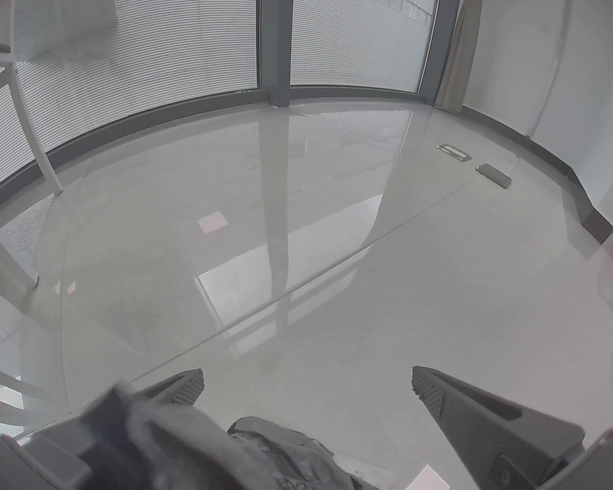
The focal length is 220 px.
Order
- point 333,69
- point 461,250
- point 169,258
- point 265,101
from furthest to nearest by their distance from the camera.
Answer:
point 333,69 → point 265,101 → point 461,250 → point 169,258

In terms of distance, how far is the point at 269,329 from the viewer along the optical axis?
22.0 cm

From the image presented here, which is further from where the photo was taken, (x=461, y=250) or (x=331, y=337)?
(x=461, y=250)

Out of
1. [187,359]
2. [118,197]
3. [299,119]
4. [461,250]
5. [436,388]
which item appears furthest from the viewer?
[299,119]

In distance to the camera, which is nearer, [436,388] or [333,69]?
[436,388]

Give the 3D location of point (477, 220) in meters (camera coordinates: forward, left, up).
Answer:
(0.398, -0.361, 0.057)

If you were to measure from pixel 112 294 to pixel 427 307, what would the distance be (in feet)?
1.338

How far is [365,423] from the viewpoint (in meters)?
0.158

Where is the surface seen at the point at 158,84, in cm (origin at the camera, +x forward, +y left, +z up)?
(67.3, 58.5, 65.3)

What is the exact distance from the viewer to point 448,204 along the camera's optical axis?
427 millimetres

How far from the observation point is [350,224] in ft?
1.148

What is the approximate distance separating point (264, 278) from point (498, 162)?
3.574ft

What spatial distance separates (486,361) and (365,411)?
16.5 centimetres

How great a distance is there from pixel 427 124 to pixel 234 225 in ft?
3.714

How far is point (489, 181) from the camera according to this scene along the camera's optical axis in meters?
0.569

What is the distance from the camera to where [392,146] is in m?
0.643

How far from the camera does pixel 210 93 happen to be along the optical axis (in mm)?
834

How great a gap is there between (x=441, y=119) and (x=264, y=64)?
3.596ft

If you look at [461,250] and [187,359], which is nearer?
[187,359]

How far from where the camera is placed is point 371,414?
16.4 centimetres

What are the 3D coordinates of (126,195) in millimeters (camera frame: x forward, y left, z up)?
(387, 379, 111)

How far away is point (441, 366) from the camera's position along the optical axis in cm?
19.5

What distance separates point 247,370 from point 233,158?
18.40 inches
